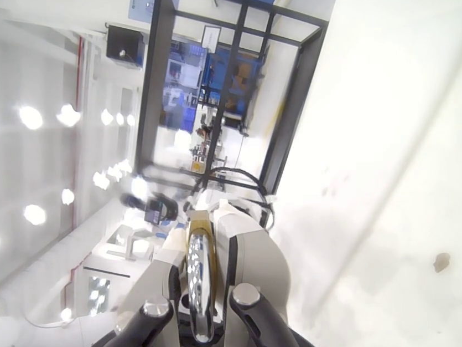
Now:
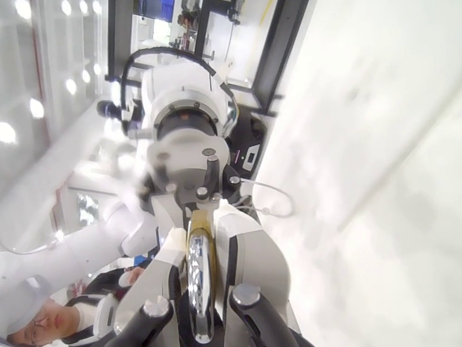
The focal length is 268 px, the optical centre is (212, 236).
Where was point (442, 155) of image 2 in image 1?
[388, 236]
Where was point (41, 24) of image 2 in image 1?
[82, 129]
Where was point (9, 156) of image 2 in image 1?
[33, 235]
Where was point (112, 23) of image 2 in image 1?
[141, 130]
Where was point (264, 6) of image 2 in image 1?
[268, 122]
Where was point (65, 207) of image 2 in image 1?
[76, 286]
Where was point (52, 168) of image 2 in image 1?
[71, 248]
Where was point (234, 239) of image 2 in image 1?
moved
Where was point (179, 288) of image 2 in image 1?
on the gripper
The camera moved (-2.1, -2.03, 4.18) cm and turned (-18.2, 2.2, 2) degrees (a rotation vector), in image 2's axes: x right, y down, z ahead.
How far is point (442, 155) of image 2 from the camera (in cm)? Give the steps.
Same point in image 1: (388, 236)
Lens distortion: too large to triangulate
Estimated depth: about 18.7 cm
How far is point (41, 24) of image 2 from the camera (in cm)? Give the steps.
Same point in image 1: (82, 129)
Lens distortion: too large to triangulate
Estimated depth: about 369.6 cm
